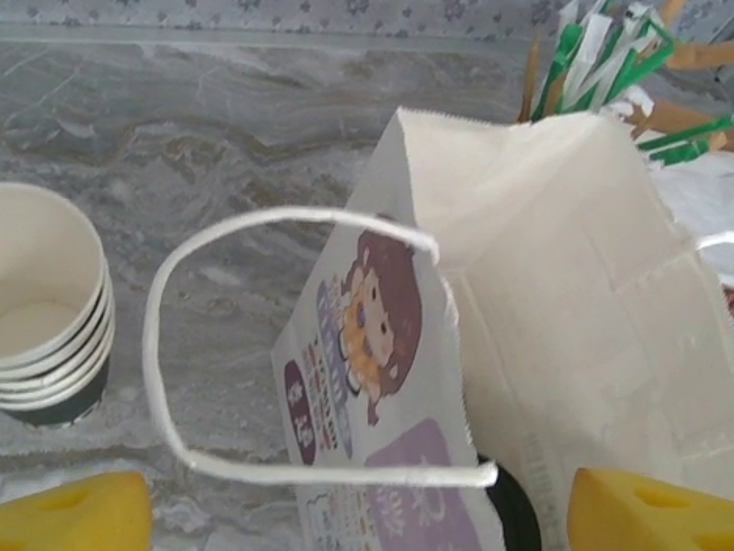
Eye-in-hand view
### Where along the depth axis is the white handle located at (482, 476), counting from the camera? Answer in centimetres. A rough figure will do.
approx. 17 centimetres

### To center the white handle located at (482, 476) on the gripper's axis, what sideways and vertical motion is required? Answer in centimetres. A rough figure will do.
right 4 centimetres, down 5 centimetres

